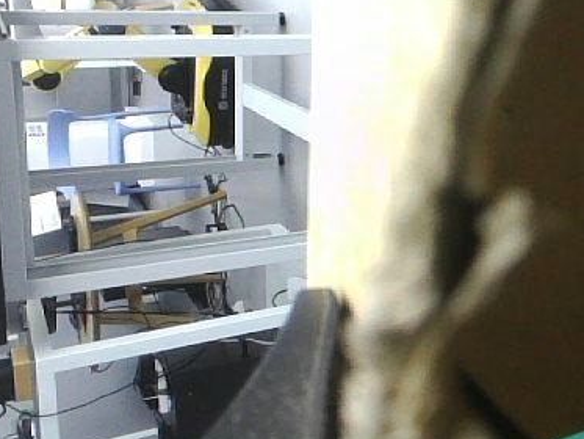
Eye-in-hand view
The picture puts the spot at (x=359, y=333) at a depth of 0.101 meters.
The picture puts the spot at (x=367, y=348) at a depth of 0.099 meters.
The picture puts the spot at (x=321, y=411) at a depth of 0.086 meters.
